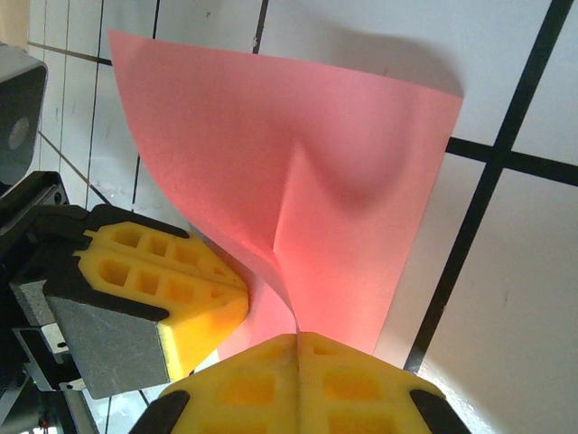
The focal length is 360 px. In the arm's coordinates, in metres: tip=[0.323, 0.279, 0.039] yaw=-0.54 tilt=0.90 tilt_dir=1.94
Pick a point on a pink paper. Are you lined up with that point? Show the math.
Pink paper: at (302, 163)
Going straight down, the gripper lands at: (357, 331)
Error right in the image ≈ -0.018 m
Error up in the image ≈ 0.056 m
Image right, in the arm's axes = (cos(yaw), sin(yaw)) = (cos(-0.54), sin(-0.54)) = (0.858, -0.514)
Image up, in the arm's axes = (-sin(yaw), cos(yaw)) = (0.514, 0.858)
Move = error right · image right + error up · image up = -0.018 · (0.858, -0.514) + 0.056 · (0.514, 0.858) = (0.013, 0.057) m
Target = tip + move = (0.323, 0.279) + (0.013, 0.057) = (0.336, 0.336) m
Distance to move = √(0.013² + 0.057²) = 0.058 m
Lined up (within 0.02 m)? 0.058 ≥ 0.02, so no
